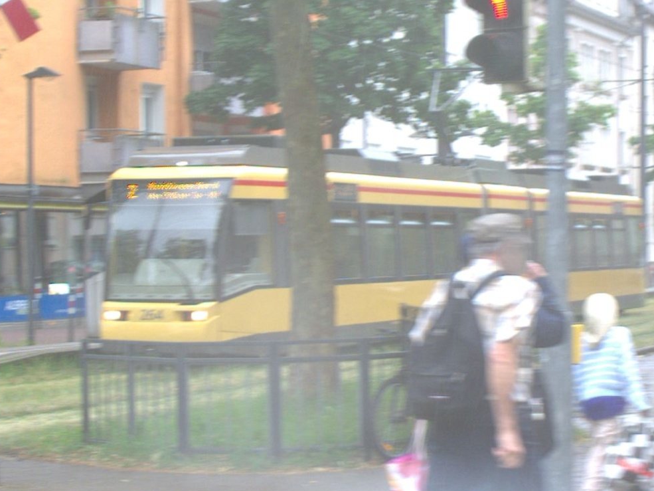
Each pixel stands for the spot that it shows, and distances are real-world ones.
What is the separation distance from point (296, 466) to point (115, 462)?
1.76 metres

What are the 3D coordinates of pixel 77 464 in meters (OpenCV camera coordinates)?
(-2.02, 1.76, 18.35)

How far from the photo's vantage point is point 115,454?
1836 cm

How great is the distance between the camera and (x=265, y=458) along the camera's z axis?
1746 cm

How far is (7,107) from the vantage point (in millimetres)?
47865

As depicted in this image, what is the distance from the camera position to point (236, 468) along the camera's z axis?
17.4 meters

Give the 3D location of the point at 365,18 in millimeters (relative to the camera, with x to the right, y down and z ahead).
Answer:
(835, -4910, 49786)

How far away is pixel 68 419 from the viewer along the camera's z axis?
23.0 meters

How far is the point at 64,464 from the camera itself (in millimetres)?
18620

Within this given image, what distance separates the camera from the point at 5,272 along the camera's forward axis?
4731 centimetres

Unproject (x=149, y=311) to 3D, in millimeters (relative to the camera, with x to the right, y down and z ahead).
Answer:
(-2523, 937, 32240)

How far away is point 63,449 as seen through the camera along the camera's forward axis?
19.1 meters

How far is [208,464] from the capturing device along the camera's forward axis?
57.4 feet
